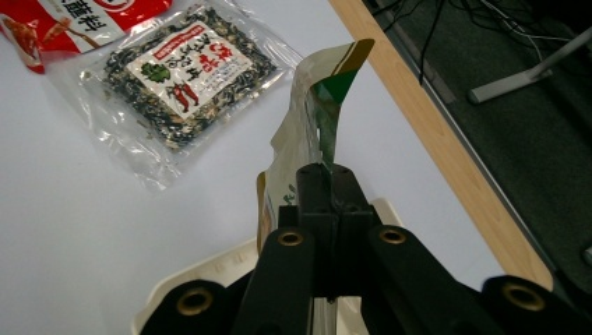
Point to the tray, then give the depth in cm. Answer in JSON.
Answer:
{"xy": [210, 268], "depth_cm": 30.0}

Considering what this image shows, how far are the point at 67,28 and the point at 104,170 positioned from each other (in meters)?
0.193

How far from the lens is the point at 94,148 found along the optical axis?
13.41 inches

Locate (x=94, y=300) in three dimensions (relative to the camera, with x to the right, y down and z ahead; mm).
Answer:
(-195, 129, 292)

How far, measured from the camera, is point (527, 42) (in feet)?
5.234

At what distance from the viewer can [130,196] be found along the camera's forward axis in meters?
0.331

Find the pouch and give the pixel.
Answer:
(300,133)

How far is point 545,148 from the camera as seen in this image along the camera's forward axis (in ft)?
4.468

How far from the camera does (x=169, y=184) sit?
341 mm

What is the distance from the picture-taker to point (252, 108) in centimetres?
39.4

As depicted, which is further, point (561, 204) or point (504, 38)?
point (504, 38)

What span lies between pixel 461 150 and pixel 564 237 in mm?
1188

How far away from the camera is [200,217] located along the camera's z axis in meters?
0.336

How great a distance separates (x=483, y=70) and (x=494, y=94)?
164 millimetres

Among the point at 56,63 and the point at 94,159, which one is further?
the point at 56,63

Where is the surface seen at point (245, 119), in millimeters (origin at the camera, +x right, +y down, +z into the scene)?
(-64, -62, 387)

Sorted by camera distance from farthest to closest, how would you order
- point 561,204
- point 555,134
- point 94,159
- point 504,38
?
1. point 504,38
2. point 555,134
3. point 561,204
4. point 94,159

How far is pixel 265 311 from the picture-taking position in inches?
1.98

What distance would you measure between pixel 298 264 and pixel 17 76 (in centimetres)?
45.5
